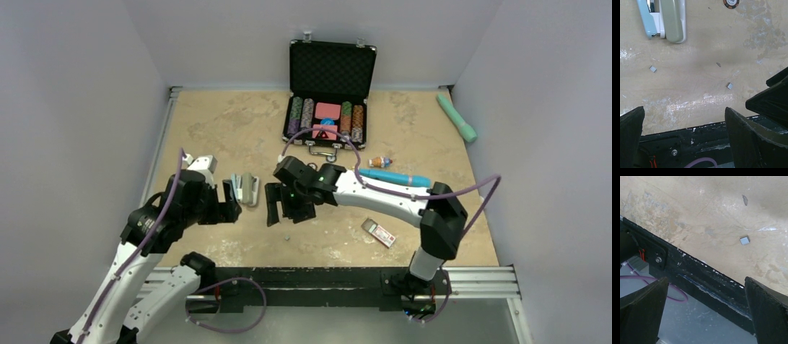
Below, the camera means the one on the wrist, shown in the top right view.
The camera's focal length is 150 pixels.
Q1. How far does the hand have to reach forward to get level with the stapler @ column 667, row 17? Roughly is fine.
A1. 8 in

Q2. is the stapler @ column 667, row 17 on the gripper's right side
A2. nope

